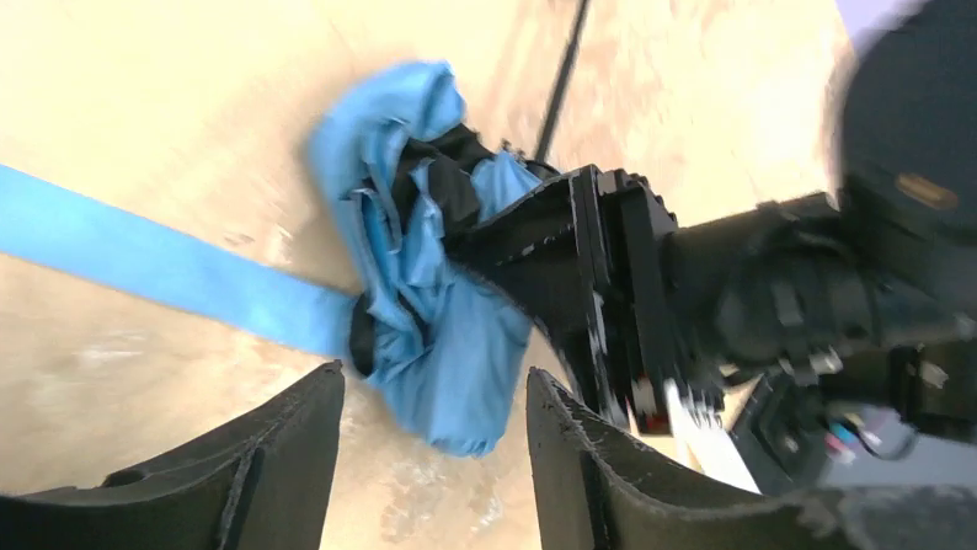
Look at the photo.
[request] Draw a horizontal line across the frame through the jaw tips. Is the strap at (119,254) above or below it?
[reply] above
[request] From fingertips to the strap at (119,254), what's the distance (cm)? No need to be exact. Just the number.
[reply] 16
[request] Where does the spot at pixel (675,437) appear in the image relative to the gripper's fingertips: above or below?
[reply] below
